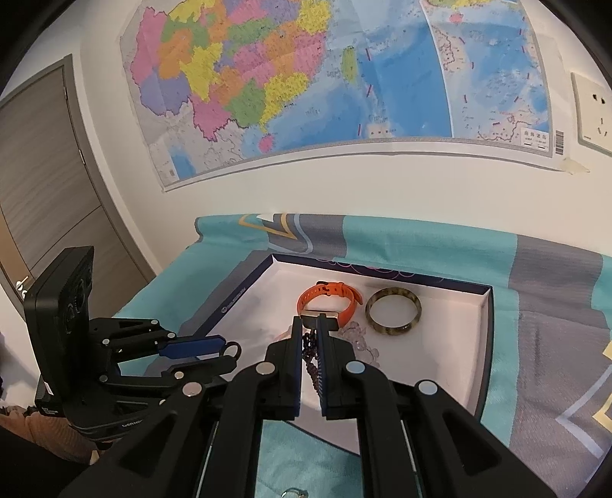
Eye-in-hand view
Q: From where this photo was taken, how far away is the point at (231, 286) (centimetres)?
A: about 35.9cm
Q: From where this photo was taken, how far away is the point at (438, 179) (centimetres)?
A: about 24.3cm
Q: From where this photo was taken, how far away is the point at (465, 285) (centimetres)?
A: about 20.4cm
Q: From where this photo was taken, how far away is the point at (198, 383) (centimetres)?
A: about 6.7cm
